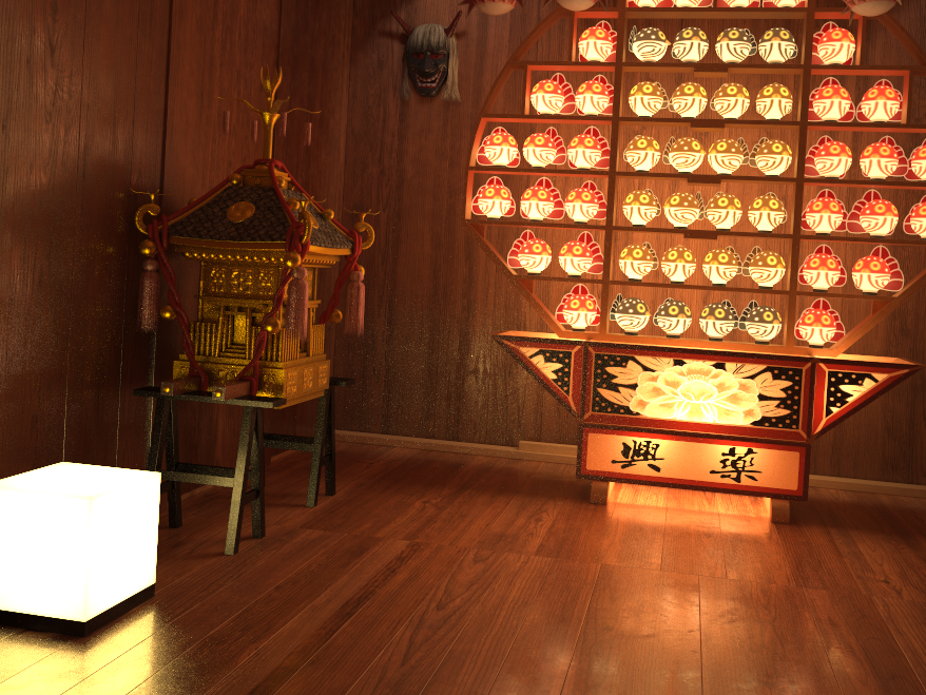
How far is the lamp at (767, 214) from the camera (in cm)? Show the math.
Edge pixels: (751, 223), (781, 201)
Actual size ≈ 14.8 cm
Apparent size = √((781 − 751)² + (223 − 201)²) = 37 px
Focal length ≈ 930 px
Distance = focal length × actual size ÷ apparent size = 930 × 14.8 ÷ 37 = 372.0 cm
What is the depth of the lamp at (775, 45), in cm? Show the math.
Edge pixels: (757, 45), (797, 45)
Actual size ≈ 15.5 cm
Apparent size = 797 − 757 = 40 px
Distance = focal length × actual size ÷ apparent size = 930 × 15.5 ÷ 40 = 360.4 cm
